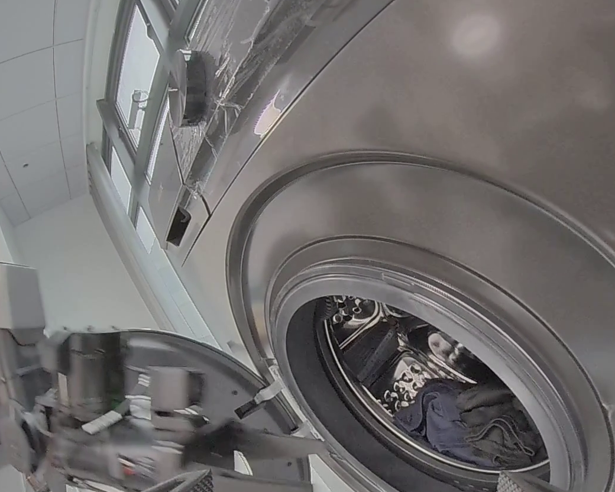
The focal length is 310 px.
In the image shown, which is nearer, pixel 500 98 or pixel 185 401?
pixel 500 98

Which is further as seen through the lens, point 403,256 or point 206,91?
point 206,91

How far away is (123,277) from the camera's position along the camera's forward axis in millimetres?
3635

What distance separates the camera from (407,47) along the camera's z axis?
0.11 meters

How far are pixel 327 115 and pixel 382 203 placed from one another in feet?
0.17

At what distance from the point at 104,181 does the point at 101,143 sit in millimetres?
435

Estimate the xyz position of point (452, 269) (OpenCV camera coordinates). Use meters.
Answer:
(0.072, 0.010, 0.144)

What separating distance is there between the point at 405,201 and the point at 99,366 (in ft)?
0.84

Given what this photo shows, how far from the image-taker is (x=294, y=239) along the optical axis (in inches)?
9.17

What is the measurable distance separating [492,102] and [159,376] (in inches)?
9.42

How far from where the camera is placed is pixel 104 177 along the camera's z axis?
3.30m

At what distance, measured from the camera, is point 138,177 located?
105.04 inches

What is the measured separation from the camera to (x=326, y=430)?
13.48 inches

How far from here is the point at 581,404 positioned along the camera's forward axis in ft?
0.34

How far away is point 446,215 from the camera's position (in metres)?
0.13

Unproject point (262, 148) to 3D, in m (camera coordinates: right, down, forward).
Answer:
(-0.029, -0.063, 0.202)

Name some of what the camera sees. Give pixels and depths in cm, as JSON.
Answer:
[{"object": "clothes", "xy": [467, 421], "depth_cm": 32.0}]

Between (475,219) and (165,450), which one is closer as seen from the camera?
(475,219)
